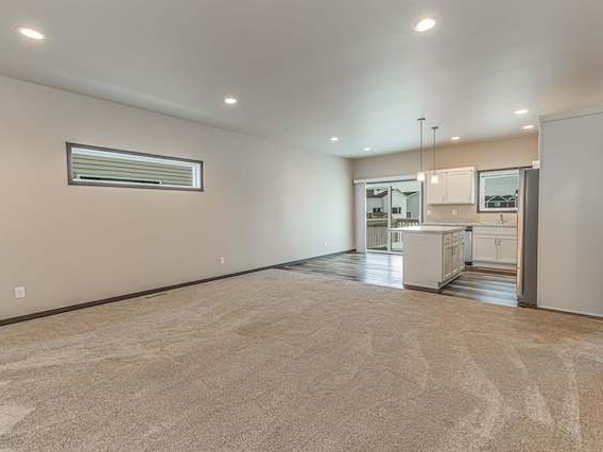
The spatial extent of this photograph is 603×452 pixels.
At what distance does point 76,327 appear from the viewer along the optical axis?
342 centimetres

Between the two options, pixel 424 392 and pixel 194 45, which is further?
pixel 194 45

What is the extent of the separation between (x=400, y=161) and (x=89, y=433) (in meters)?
8.09

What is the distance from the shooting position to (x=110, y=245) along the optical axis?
436 cm

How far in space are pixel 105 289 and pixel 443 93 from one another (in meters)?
5.35

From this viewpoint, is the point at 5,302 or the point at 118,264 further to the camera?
the point at 118,264

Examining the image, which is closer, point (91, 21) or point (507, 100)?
point (91, 21)

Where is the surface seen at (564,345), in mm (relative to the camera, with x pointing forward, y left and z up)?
(2839, -2395, -1089)

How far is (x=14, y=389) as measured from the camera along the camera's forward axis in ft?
7.21

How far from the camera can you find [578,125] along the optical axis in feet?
11.6

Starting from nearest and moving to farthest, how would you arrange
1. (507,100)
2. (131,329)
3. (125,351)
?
(125,351) < (131,329) < (507,100)

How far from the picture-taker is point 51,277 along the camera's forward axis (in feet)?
12.6

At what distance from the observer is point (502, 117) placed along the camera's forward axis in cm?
518

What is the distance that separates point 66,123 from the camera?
395 cm

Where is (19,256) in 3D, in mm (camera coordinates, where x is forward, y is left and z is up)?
(3613, 3313, -355)

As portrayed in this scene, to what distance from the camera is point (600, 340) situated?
295 centimetres

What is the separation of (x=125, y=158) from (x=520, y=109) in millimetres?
6080

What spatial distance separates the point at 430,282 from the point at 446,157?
3.95 metres

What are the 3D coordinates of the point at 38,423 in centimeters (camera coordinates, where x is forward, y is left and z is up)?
(184, 157, -118)

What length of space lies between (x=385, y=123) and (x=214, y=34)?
357 cm

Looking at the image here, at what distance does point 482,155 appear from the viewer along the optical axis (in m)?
7.02

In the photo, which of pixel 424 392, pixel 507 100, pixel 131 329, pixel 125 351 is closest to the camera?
pixel 424 392

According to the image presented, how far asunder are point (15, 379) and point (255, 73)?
3.53 m
